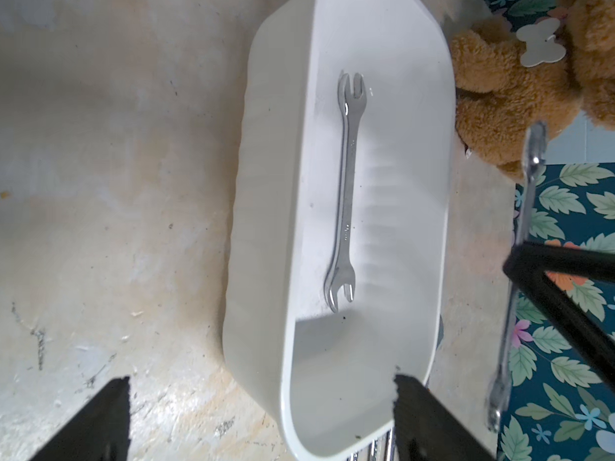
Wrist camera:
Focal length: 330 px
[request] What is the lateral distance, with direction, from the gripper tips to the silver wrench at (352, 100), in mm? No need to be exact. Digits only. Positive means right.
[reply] 61
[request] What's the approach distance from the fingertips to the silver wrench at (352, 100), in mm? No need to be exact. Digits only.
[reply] 200
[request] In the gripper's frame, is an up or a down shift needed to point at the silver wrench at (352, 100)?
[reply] up
